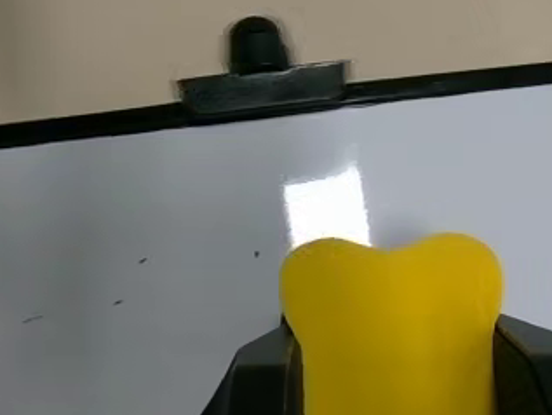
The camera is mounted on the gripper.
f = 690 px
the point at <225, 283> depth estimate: 0.117 m
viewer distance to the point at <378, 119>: 0.125 m
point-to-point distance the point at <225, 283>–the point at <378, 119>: 0.040 m
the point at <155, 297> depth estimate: 0.117 m
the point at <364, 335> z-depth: 0.092 m
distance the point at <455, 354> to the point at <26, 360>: 0.069 m
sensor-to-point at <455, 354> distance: 0.090 m
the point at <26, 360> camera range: 0.113 m
